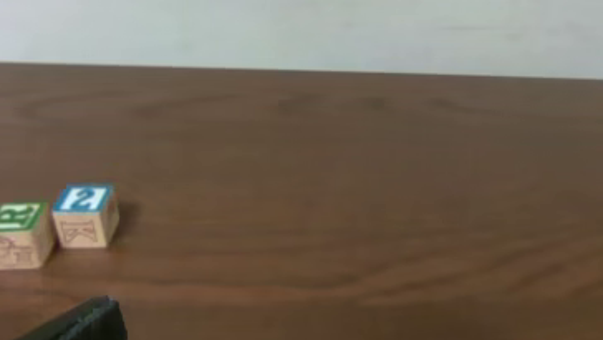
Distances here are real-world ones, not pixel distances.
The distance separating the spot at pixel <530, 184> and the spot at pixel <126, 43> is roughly 18.4 in.
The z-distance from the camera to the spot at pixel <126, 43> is 25.1 in.
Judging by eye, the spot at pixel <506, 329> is 12.5 in from the camera.
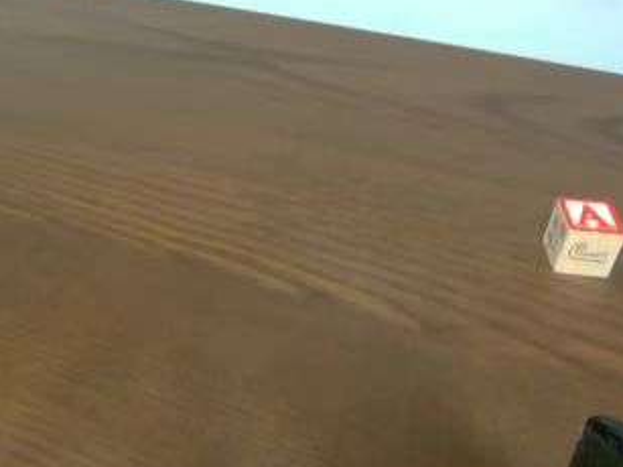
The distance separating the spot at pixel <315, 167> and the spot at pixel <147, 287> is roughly 5.8 in.
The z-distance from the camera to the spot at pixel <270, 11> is 26.0 in.
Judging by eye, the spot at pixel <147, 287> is 13.2 in from the camera.
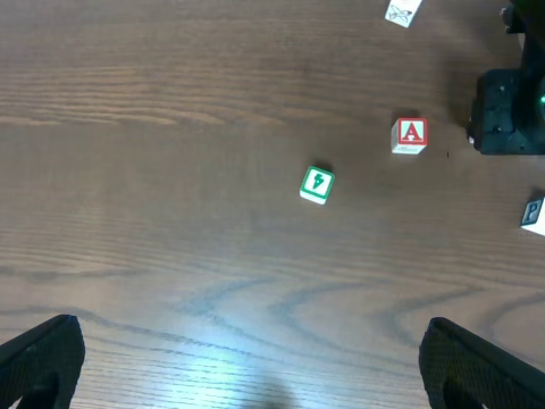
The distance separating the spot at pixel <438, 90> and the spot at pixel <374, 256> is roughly 8.1 in.
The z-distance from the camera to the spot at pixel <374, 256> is 16.1 in.
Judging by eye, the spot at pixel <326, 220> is 16.5 in from the camera.
